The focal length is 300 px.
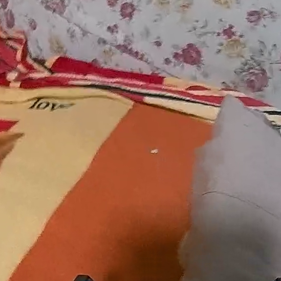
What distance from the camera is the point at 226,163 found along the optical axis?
145 mm

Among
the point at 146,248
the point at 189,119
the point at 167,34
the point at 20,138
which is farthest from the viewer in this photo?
the point at 167,34

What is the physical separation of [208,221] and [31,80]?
0.273 m

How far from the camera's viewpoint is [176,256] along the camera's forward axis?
156mm

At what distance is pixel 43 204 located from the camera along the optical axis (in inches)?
6.83

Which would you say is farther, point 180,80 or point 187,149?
point 180,80

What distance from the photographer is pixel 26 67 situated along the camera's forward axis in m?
0.344

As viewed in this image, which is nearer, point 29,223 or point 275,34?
point 29,223

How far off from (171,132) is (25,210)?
0.482 feet

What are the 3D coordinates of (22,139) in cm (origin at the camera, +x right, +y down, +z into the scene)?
(-9.2, -0.4, 22.5)

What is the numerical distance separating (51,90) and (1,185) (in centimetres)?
16.0

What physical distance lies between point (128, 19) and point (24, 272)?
0.293 meters

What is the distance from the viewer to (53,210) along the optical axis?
17.2 cm

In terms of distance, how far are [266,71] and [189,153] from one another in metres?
0.147

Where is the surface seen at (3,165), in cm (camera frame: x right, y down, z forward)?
(-9.3, 1.2, 19.2)

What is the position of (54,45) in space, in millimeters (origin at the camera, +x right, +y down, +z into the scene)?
(-111, -126, 368)

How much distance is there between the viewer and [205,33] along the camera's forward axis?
1.051 ft

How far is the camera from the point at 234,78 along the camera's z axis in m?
0.320

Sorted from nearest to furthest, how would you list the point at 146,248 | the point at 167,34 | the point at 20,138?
the point at 146,248 → the point at 20,138 → the point at 167,34

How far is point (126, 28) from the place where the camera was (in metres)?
0.342

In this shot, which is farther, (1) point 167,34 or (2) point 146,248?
(1) point 167,34

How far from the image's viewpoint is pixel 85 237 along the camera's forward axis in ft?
0.523

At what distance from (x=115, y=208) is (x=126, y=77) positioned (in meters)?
0.195
